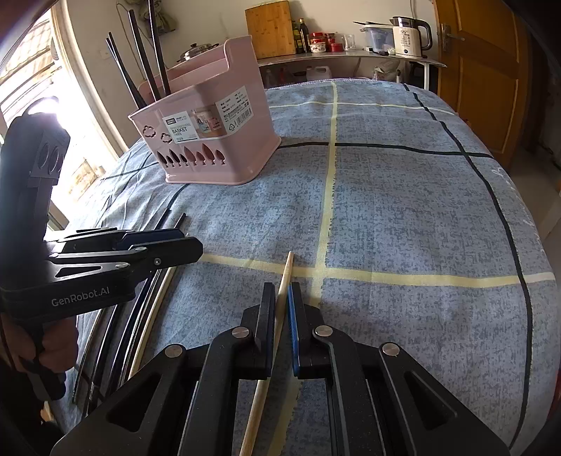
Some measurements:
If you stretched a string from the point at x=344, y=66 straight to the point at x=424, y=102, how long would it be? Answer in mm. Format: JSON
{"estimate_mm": 1180}
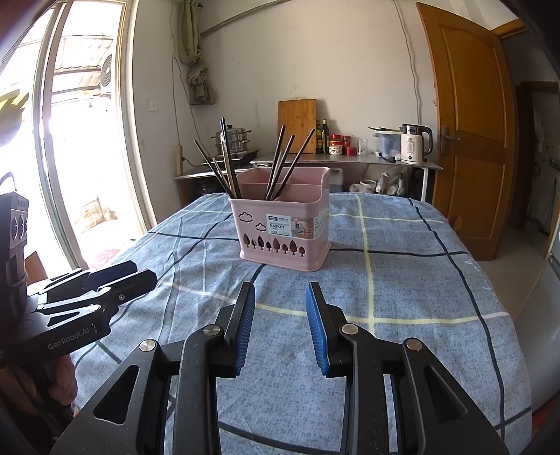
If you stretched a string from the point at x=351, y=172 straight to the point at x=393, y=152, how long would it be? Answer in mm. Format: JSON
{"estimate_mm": 390}
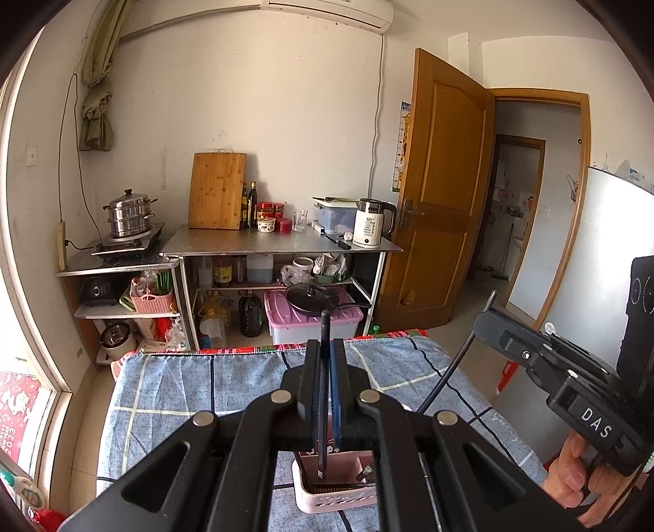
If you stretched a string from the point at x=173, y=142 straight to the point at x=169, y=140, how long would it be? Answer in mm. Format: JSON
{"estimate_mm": 32}
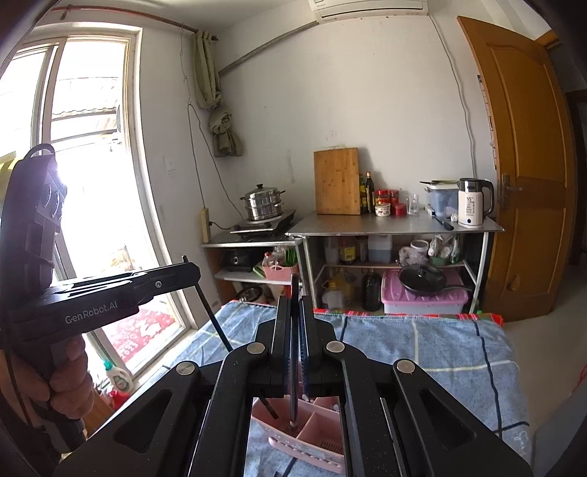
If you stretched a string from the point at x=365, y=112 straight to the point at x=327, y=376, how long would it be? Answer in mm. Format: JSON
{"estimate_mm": 1532}
